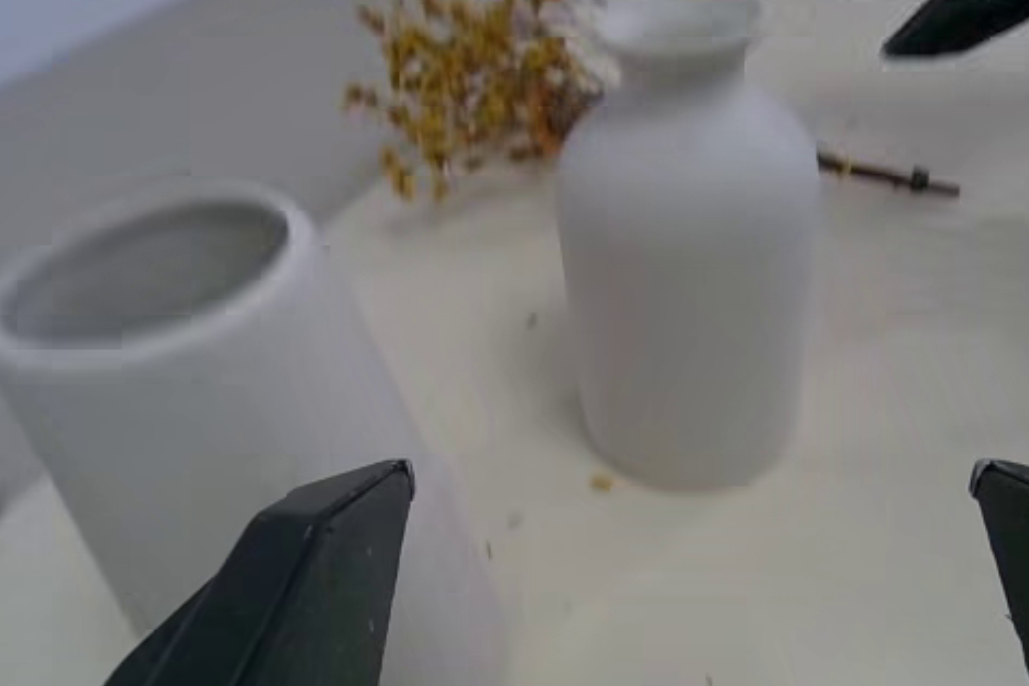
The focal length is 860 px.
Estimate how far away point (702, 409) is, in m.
0.240
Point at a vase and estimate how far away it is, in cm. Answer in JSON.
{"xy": [687, 181], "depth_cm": 20.3}
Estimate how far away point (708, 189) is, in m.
0.203
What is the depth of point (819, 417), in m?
0.282
